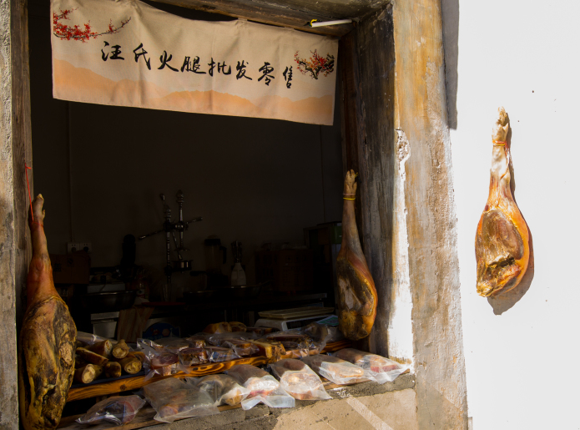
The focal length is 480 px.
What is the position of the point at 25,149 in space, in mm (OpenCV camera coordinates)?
(-1397, -343, 2516)

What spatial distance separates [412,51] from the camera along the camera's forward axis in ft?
10.2

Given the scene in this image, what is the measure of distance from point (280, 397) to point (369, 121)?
188 cm

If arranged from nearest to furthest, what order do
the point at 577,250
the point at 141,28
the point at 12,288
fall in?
the point at 12,288 → the point at 577,250 → the point at 141,28

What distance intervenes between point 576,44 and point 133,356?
293 cm

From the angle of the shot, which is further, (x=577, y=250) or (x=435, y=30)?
(x=435, y=30)

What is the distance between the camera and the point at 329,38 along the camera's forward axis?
3584 mm

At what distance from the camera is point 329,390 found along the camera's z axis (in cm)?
267

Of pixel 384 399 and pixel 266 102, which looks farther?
pixel 266 102

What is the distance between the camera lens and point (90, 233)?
25.6 ft

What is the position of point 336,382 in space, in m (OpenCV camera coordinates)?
(0.27, 0.97, 2.73)

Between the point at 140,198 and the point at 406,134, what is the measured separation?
6.16 metres

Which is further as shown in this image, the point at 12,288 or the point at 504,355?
the point at 504,355

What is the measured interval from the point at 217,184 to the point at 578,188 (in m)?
6.93

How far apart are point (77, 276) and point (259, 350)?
507cm

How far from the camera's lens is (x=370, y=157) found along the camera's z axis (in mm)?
3247

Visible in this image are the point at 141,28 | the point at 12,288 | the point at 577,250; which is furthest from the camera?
the point at 141,28

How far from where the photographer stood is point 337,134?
32.8 ft

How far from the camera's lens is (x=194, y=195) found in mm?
8546

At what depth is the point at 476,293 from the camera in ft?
9.78

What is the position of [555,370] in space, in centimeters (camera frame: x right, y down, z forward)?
(144, 84, 257)

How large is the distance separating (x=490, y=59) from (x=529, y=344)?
1.71 m

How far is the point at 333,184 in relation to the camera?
32.1 feet
